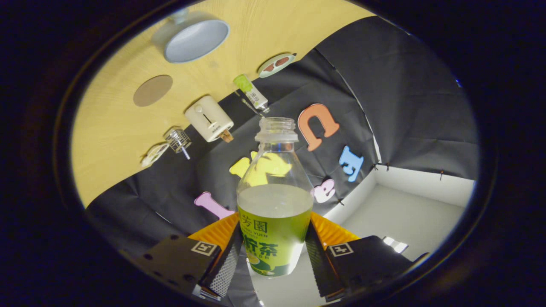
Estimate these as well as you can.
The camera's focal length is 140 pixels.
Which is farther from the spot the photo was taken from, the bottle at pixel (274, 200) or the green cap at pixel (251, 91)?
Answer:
The green cap
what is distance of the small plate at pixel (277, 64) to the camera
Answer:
Approximately 0.505 meters
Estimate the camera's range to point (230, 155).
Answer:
Approximately 0.785 meters
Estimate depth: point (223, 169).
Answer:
Approximately 0.797 meters
